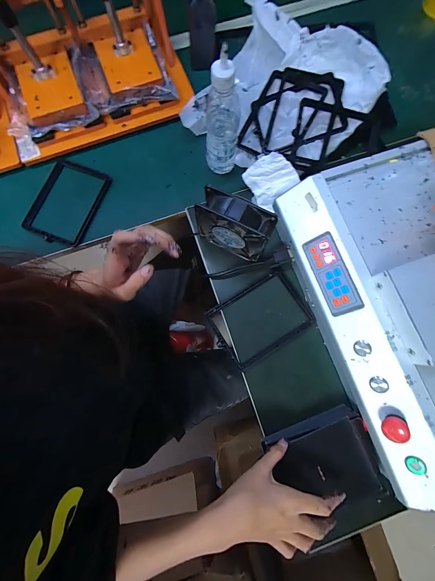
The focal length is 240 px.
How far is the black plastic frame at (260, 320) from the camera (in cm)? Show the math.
Edge pixels: (221, 344), (299, 294)
Physical span ≈ 16.6 cm
Span in pixels = √((299 − 221)² + (344 − 294)²) = 93 px
Distance = focal length × physical span / span in pixels = 240 × 16.6 / 93 = 42.8 cm
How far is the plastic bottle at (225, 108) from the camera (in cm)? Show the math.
Edge pixels: (223, 43), (222, 174)
Physical span ≈ 22.5 cm
Span in pixels = √((223 − 222)² + (174 − 43)²) = 131 px
Distance = focal length × physical span / span in pixels = 240 × 22.5 / 131 = 41.2 cm
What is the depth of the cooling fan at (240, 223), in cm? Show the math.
Edge pixels: (194, 205), (266, 243)
Physical span ≈ 13.6 cm
Span in pixels = √((266 − 194)² + (243 − 205)²) = 81 px
Distance = focal length × physical span / span in pixels = 240 × 13.6 / 81 = 40.3 cm
